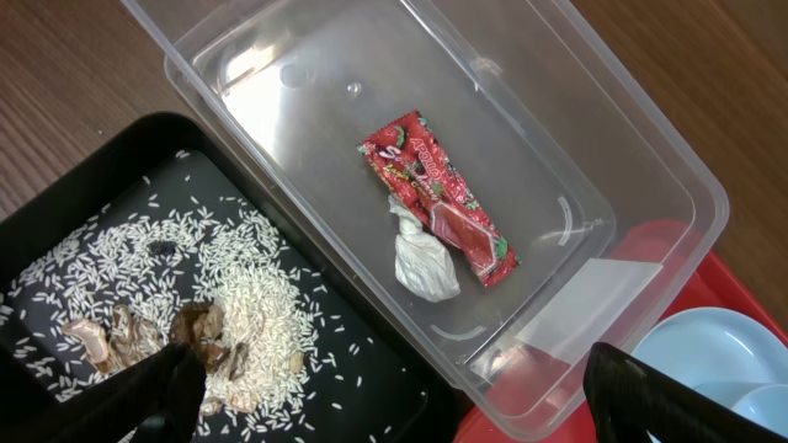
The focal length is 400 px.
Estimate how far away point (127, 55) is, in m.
0.28
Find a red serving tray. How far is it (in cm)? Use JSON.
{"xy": [712, 289], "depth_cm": 33.0}
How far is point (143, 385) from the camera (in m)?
0.07
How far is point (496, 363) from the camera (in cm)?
28.0
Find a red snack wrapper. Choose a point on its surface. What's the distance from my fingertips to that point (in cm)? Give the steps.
Where the fingertips would meet: at (391, 364), depth ≈ 9.5 cm
Red snack wrapper: at (403, 151), depth ≈ 28.0 cm
Ahead = object depth - fingertip depth = 28.0 - 9.5 = 18.5 cm
Right of the fingertips ≈ 0.6 cm
Down from the fingertips ≈ -8.3 cm
Straight-line distance = √(ahead² + right² + down²) = √(18.5² + 0.6² + (-8.3)²) = 20.3 cm
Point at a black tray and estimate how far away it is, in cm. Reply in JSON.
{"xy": [403, 399], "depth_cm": 27.7}
